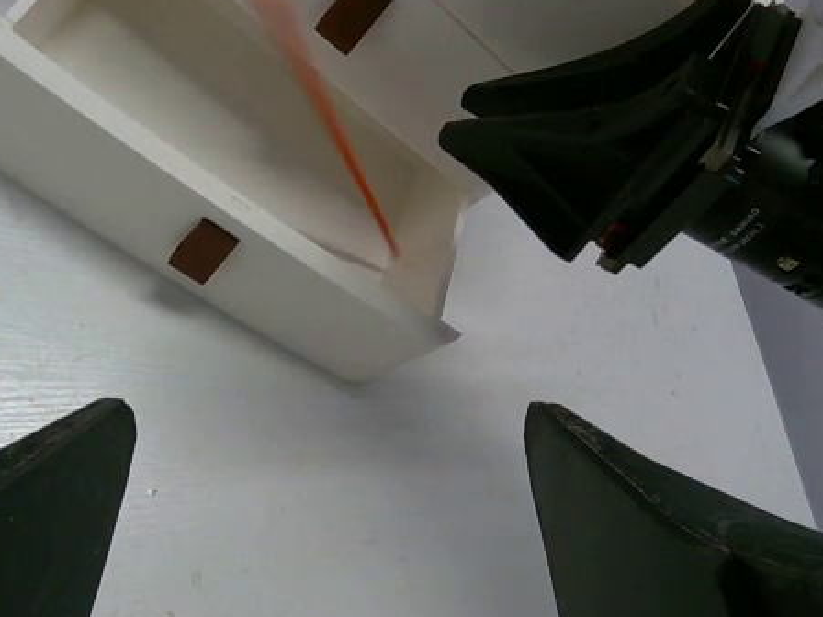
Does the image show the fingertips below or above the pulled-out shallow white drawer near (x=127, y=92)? below
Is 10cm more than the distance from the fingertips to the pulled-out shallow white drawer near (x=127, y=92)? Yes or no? no
